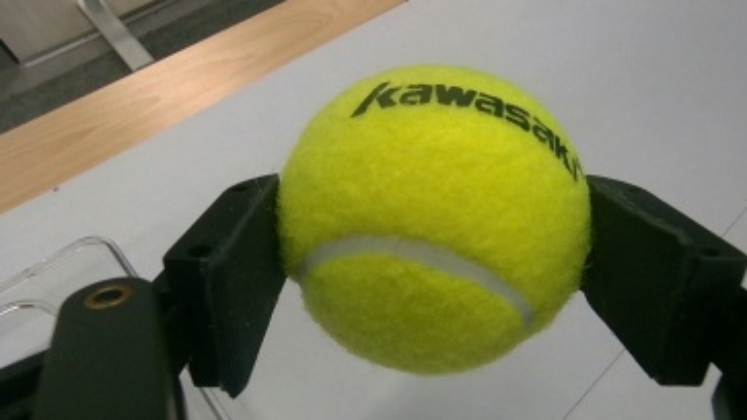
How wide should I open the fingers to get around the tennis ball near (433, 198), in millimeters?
67 millimeters.
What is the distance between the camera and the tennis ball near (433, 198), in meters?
0.081 meters.
